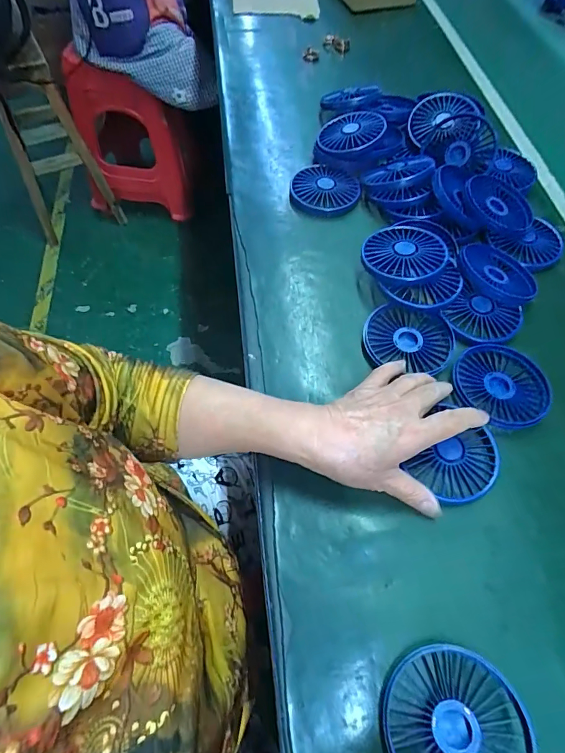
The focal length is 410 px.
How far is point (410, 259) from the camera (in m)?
0.43
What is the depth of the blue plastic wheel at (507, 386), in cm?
38.6
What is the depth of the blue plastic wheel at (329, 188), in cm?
51.9
